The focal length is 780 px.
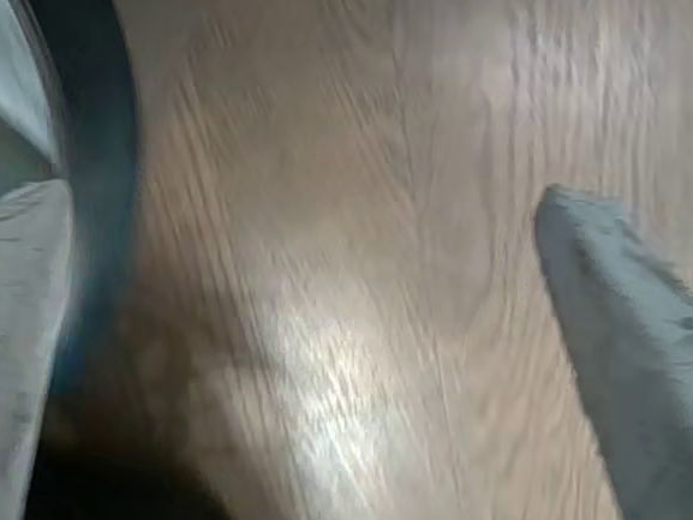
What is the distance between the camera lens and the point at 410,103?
0.522 metres

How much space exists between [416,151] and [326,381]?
192 millimetres

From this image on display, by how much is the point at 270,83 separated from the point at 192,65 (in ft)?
0.168

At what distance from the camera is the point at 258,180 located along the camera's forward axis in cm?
52.2

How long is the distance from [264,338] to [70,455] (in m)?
0.187

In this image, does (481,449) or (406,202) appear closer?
(406,202)

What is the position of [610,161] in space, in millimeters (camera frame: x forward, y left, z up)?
(572, -183, 69)

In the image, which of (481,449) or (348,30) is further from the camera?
(481,449)

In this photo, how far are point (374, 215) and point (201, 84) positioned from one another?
5.95 inches

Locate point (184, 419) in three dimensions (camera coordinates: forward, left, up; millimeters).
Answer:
(599, 128, -125)

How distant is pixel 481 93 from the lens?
0.528m

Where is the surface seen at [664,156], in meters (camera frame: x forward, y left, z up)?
(0.579, -0.221, 0.073)

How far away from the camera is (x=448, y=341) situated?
0.612 m

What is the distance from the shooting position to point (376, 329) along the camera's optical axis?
59.5cm

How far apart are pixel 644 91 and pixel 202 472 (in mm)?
435

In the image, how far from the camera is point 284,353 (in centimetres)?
58.7

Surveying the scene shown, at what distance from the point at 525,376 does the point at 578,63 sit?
24.8 cm

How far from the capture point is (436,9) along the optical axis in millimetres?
501

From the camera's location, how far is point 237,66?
0.490 metres

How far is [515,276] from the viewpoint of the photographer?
599 millimetres
